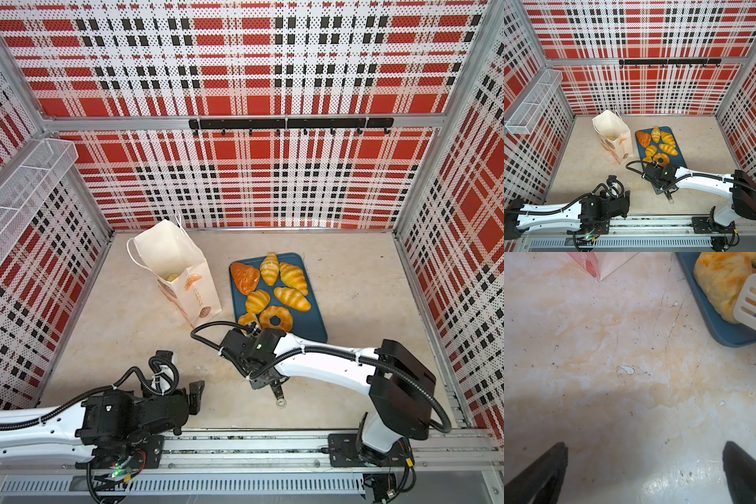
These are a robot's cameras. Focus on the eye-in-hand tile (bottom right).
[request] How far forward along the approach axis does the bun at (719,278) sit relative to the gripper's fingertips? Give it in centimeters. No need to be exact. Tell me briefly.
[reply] 17 cm along the approach axis.
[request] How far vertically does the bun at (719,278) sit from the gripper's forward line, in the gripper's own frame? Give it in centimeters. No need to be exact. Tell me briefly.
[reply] Target offset 8 cm up.
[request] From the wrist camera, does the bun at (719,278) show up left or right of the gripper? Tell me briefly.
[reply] For the bun at (719,278), it's right.
